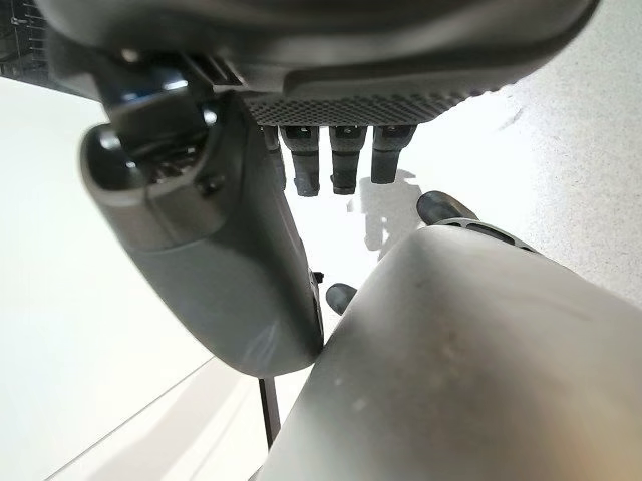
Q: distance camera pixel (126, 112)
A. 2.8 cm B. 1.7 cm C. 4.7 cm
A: C.
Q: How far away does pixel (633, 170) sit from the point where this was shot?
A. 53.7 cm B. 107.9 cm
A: A.
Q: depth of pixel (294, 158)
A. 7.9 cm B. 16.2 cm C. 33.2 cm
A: B.
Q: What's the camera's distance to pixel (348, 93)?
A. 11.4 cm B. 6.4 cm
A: B.
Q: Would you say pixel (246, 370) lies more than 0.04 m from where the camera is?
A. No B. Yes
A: B.
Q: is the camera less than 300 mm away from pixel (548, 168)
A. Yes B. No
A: B.
